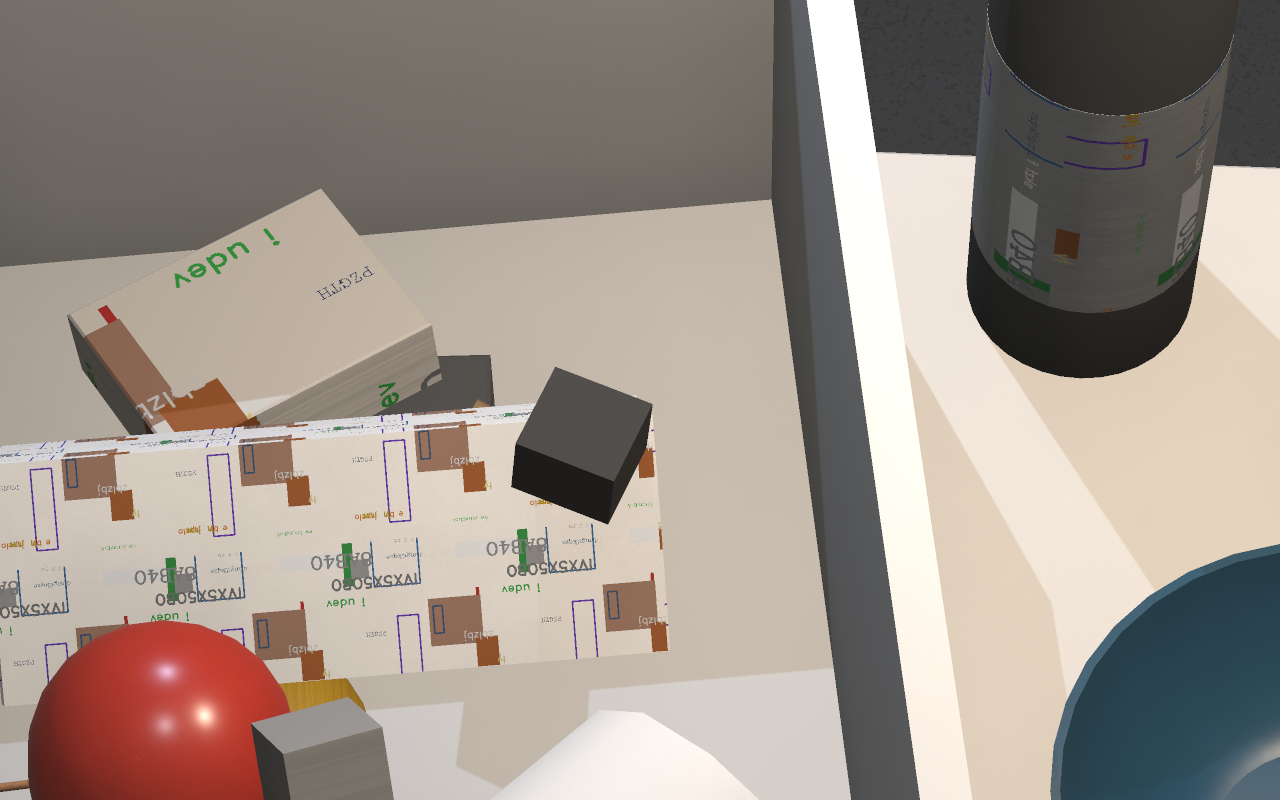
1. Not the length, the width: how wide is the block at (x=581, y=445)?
I'd say 0.03 m.
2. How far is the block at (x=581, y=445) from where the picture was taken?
1.28 m, roughly.
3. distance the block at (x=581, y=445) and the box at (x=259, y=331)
~0.17 m
